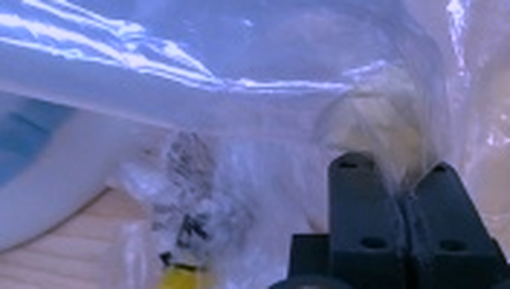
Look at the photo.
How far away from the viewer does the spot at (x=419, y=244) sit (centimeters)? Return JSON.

{"value_cm": 8.3}

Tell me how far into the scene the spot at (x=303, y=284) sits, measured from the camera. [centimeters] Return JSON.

{"value_cm": 7.6}

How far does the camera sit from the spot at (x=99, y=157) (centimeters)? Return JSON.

{"value_cm": 25.5}

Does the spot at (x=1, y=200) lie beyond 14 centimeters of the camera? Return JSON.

{"value": true}

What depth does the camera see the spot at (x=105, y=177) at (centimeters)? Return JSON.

{"value_cm": 26.5}

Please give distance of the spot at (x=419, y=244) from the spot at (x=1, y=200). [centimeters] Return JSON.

{"value_cm": 19.0}

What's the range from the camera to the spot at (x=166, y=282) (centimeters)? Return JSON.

{"value_cm": 19.6}

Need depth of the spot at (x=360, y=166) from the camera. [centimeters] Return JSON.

{"value_cm": 11.1}

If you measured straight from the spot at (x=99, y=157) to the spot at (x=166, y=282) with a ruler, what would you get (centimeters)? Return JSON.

{"value_cm": 7.7}

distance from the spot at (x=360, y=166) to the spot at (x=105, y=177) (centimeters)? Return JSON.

{"value_cm": 17.3}

